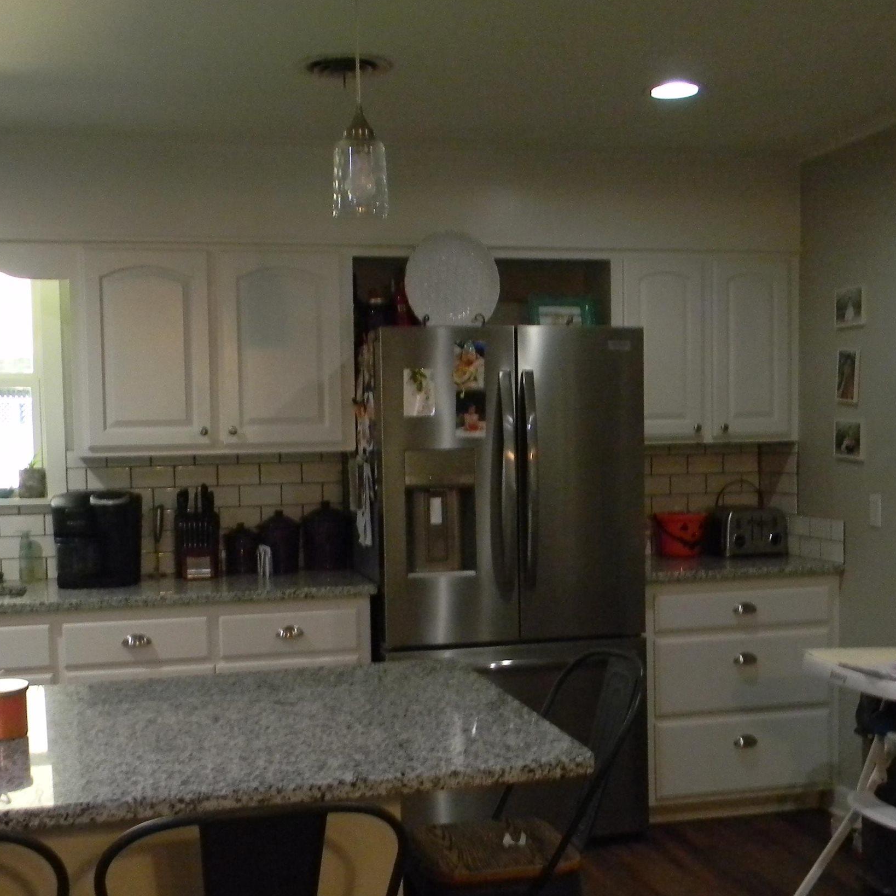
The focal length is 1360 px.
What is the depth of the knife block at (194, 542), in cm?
484.3
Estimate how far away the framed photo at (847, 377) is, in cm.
479.4
